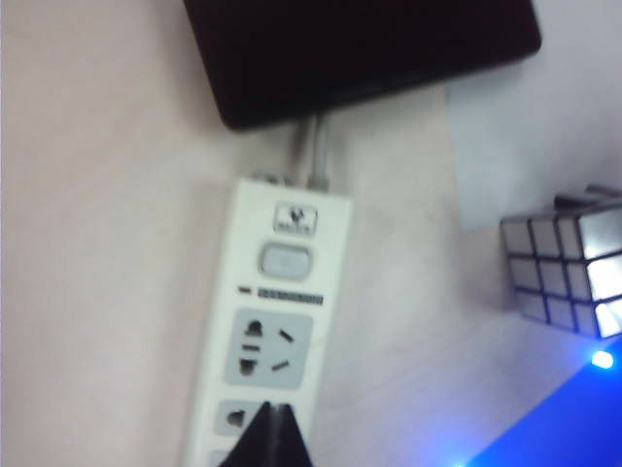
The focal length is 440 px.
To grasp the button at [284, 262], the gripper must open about 0.014 m.
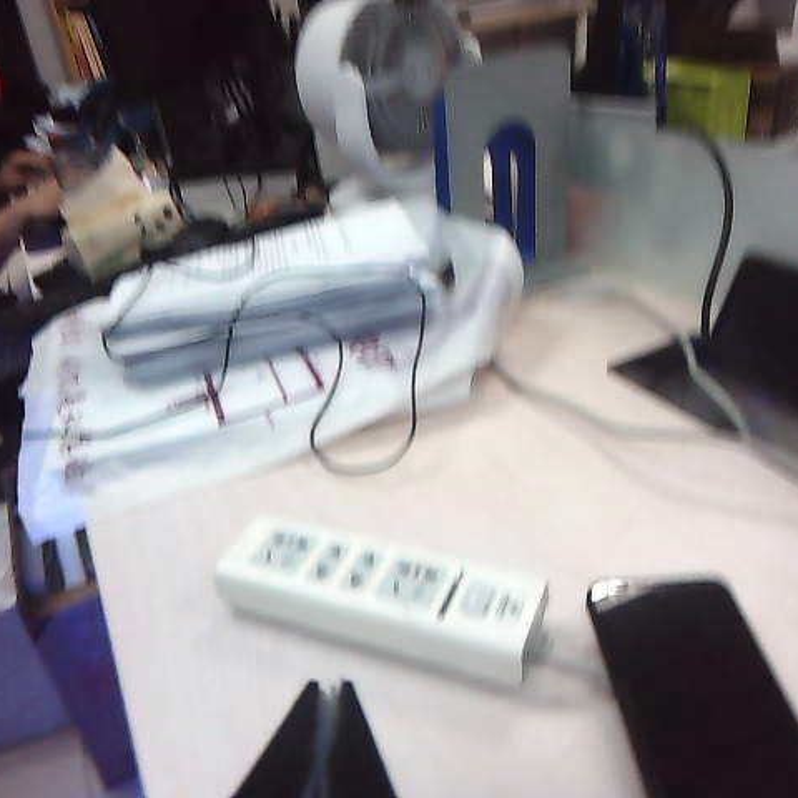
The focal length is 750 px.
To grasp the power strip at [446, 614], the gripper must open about 0.063 m.
